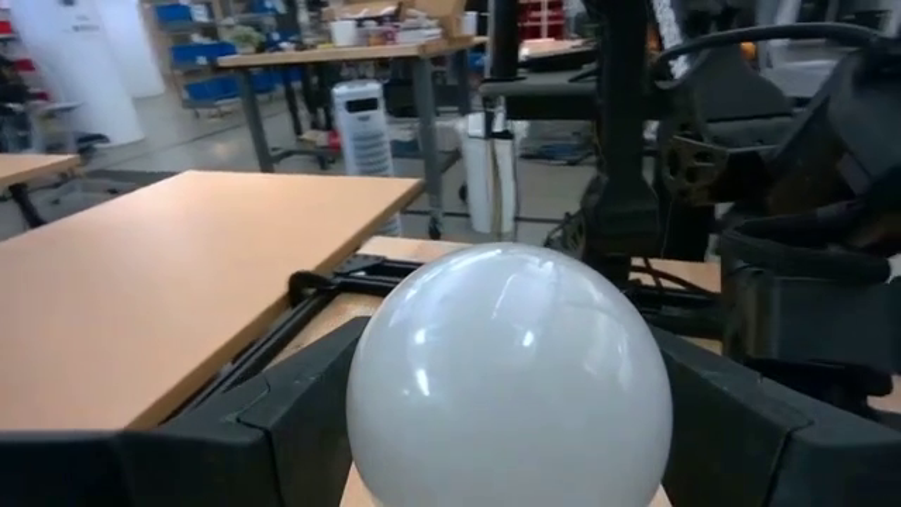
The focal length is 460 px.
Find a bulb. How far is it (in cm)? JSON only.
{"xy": [511, 402], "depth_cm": 6.9}
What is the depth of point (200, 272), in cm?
73.7
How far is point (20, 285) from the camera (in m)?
0.75
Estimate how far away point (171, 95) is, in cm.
504.2
